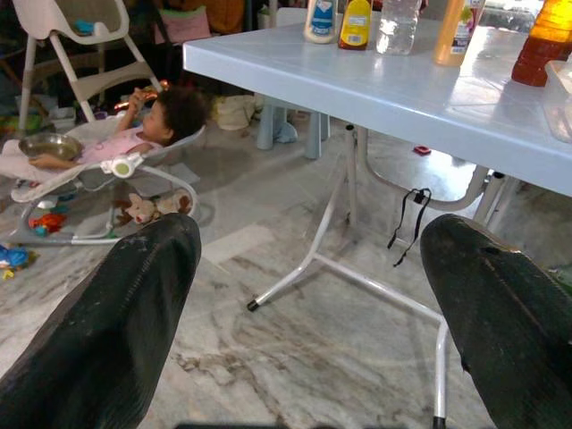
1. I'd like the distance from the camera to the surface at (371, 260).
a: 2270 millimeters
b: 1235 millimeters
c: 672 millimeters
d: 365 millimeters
b
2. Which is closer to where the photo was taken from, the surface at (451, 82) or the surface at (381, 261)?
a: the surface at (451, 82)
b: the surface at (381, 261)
a
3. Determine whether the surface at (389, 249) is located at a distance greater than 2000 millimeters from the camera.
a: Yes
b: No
b
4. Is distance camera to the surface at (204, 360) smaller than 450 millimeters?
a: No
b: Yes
a
